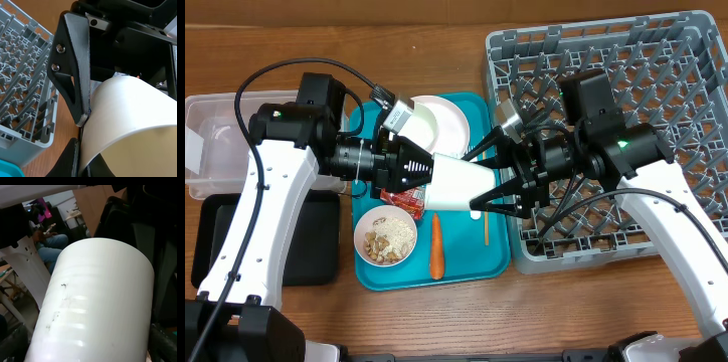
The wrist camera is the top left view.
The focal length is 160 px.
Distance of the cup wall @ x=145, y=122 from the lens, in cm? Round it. roughly 6 centimeters
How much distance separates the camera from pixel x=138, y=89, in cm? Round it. roughly 10 centimeters
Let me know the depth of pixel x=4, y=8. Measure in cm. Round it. roughly 56 centimeters
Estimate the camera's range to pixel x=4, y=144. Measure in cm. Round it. roughly 30 centimeters
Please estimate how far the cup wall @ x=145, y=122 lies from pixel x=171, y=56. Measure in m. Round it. roughly 0.10 meters
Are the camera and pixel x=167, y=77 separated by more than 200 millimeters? no
